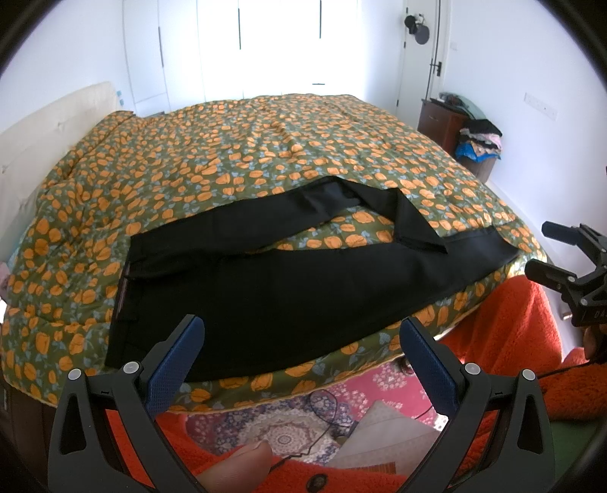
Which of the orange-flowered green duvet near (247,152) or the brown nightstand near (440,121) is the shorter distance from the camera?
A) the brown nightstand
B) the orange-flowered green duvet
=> B
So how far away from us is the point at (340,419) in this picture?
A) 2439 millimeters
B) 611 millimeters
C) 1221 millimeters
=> B
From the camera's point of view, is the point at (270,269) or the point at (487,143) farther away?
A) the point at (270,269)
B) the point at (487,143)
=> B
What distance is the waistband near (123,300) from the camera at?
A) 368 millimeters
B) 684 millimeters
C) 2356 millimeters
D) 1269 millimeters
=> A
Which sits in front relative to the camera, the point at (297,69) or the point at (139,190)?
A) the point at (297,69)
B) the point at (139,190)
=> B
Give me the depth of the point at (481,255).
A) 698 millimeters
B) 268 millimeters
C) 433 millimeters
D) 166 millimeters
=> C
